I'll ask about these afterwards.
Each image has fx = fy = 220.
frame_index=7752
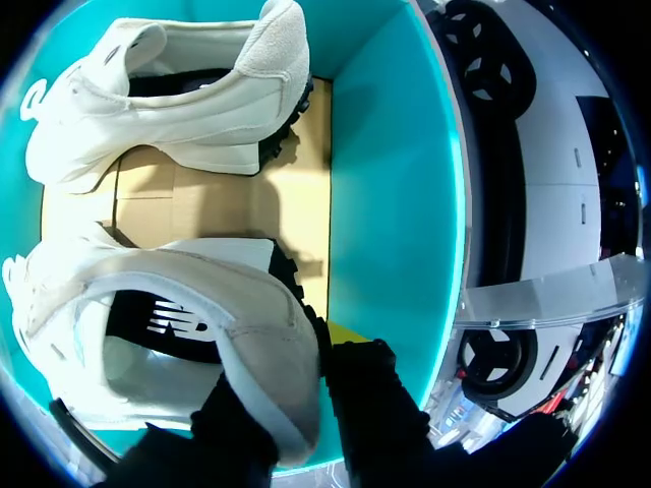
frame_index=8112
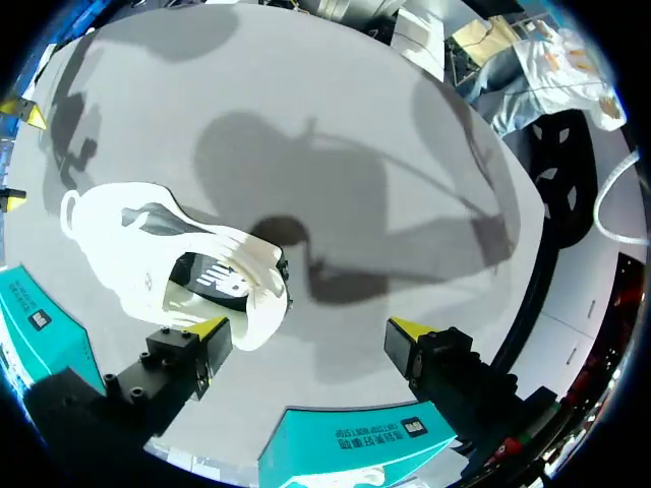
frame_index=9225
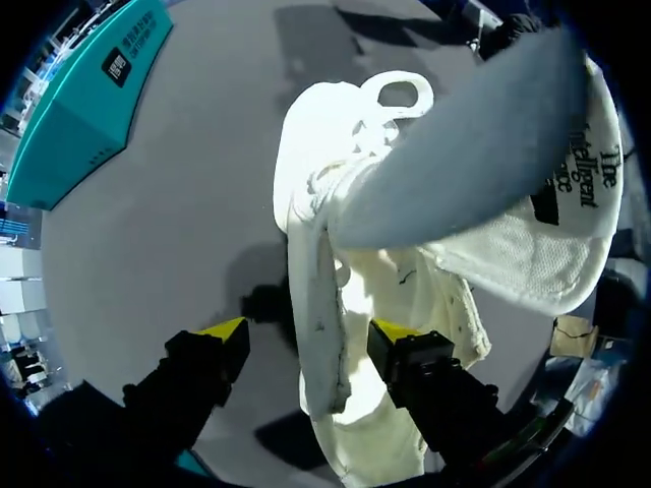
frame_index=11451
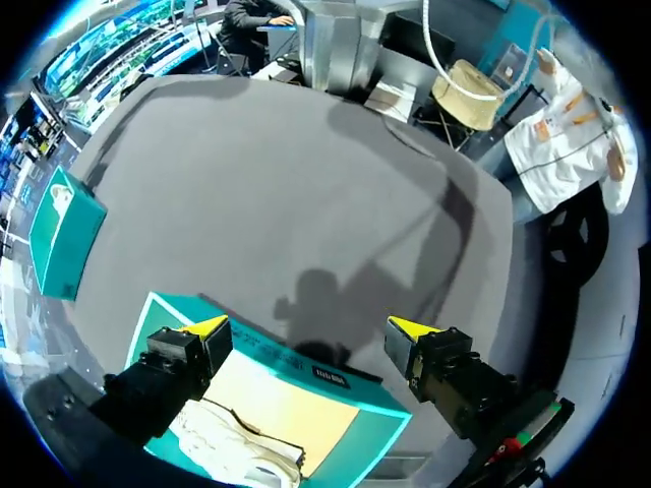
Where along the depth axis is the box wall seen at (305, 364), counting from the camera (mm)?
Roughly 277 mm.
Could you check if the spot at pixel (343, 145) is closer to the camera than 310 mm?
No.
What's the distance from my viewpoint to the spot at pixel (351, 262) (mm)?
Roughly 382 mm.
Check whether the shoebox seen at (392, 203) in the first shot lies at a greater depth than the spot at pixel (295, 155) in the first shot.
No.
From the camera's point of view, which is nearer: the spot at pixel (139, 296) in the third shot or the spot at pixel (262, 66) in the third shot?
The spot at pixel (139, 296) in the third shot.
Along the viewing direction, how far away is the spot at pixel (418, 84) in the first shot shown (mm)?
Roughly 87 mm.
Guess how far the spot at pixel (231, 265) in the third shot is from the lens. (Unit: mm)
Roughly 167 mm.
